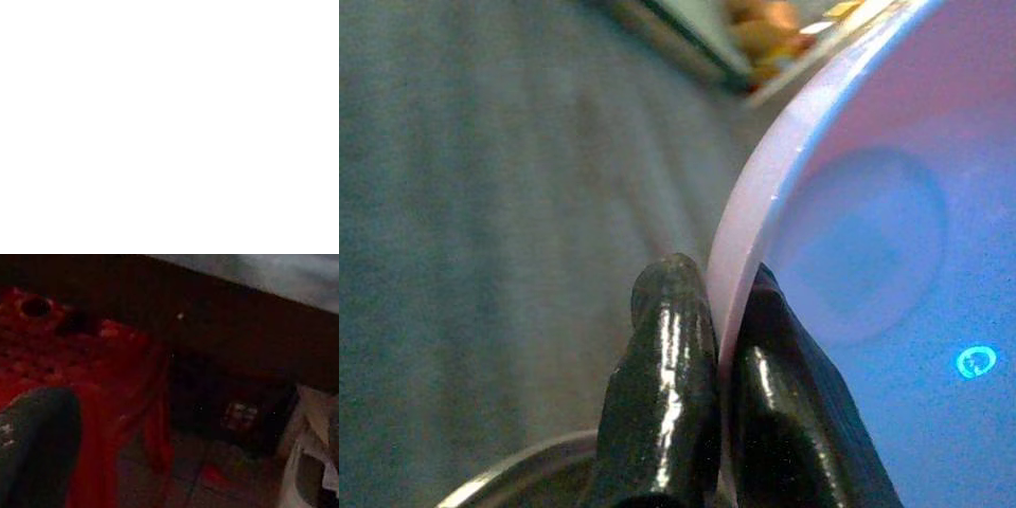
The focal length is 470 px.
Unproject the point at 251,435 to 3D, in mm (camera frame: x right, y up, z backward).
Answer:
(164, -109, -922)

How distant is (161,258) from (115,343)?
294 mm

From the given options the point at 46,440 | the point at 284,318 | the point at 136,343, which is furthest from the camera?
the point at 136,343

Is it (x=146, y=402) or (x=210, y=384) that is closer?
(x=146, y=402)

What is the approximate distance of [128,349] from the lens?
1.638 feet

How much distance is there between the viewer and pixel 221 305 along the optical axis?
0.716 ft

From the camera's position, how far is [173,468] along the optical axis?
2.957 ft

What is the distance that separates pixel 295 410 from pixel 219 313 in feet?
2.140

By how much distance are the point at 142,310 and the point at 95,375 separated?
0.235 m

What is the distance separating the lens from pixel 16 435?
0.241 feet

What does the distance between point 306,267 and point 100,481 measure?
0.399m

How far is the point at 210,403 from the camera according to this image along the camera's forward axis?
90.4cm

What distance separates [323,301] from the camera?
19.4cm

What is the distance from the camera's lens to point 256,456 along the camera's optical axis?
93.5 centimetres

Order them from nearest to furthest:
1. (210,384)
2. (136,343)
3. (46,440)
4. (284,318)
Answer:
(46,440), (284,318), (136,343), (210,384)

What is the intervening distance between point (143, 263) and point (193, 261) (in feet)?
0.084

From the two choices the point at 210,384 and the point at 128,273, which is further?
the point at 210,384

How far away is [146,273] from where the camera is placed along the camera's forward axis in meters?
0.220

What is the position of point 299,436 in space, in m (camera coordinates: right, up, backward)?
(0.207, -0.089, -0.734)

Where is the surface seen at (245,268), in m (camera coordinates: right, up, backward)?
(0.032, 0.048, -0.196)

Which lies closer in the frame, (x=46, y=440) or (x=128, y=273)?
(x=46, y=440)

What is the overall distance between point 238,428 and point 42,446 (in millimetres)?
864

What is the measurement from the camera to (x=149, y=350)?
51.7 cm
